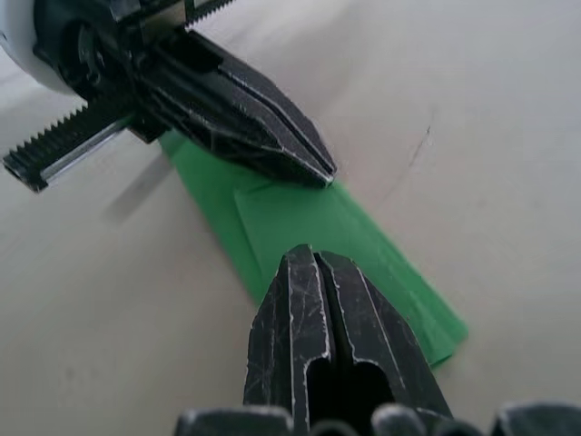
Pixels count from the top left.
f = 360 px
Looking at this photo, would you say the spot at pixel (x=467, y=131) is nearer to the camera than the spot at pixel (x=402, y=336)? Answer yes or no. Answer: no
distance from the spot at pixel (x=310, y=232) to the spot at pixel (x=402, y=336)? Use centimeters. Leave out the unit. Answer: 5.7
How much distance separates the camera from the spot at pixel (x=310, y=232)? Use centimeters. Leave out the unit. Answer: 11.8
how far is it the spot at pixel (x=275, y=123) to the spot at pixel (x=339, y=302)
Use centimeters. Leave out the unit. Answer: 7.2
